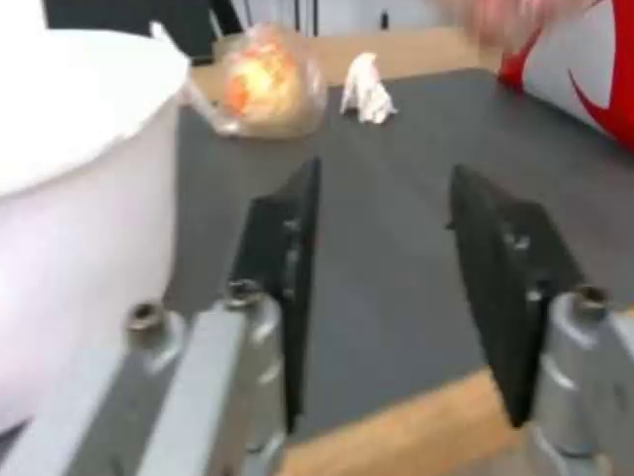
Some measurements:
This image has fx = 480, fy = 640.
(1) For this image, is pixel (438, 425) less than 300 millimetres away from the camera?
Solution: yes
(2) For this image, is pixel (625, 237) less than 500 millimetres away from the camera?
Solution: yes
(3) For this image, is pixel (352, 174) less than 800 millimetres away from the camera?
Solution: yes
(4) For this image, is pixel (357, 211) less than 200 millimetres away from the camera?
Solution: no
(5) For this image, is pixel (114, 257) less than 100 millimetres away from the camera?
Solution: no
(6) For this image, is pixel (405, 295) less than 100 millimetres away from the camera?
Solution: no
